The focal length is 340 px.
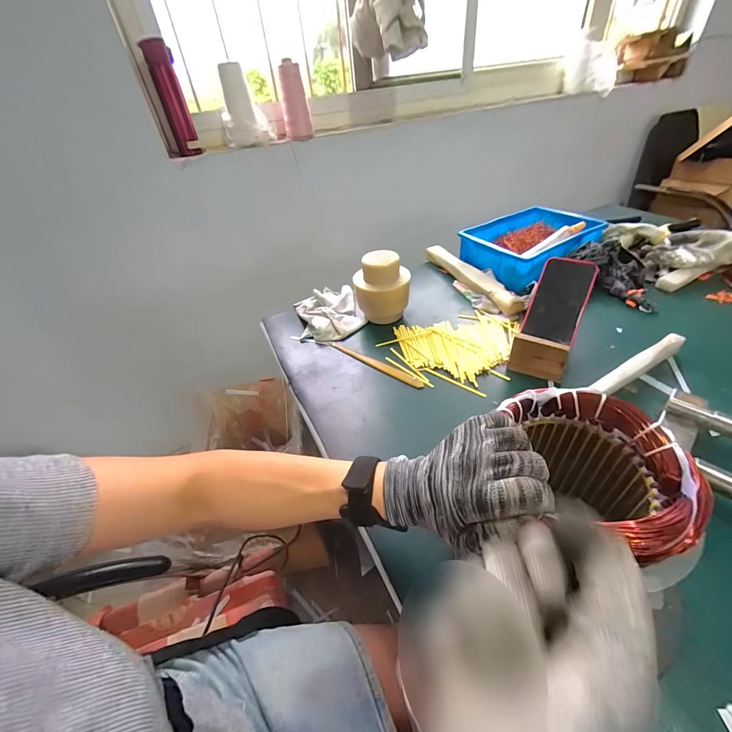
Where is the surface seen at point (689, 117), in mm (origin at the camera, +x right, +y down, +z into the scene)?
(1298, -998, 1354)

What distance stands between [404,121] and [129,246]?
1339mm

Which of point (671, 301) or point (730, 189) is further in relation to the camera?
point (730, 189)

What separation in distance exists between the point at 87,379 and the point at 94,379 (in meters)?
0.01

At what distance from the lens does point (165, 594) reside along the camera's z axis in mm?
555

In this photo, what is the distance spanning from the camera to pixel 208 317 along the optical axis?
5.729 ft

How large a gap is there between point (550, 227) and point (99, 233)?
1802mm

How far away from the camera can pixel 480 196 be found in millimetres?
1570

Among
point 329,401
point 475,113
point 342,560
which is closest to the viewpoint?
point 329,401

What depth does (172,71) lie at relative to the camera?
726 mm

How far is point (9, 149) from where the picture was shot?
1.24 m

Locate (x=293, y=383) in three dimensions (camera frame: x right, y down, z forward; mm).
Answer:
(-124, 31, 579)

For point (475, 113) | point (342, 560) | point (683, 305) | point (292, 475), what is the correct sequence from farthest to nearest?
point (475, 113) → point (342, 560) → point (683, 305) → point (292, 475)

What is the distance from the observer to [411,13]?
806 millimetres

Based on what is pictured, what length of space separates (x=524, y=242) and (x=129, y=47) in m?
0.98

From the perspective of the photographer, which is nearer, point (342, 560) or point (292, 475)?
point (292, 475)

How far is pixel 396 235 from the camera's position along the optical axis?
1.68 meters

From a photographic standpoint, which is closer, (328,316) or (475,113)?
(328,316)

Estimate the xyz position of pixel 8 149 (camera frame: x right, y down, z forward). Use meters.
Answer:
(-1.316, -0.799, 1.242)

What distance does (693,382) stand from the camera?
50.3cm

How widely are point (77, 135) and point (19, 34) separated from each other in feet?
1.05

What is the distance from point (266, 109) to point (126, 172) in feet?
2.40

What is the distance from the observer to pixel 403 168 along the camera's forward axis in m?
1.37
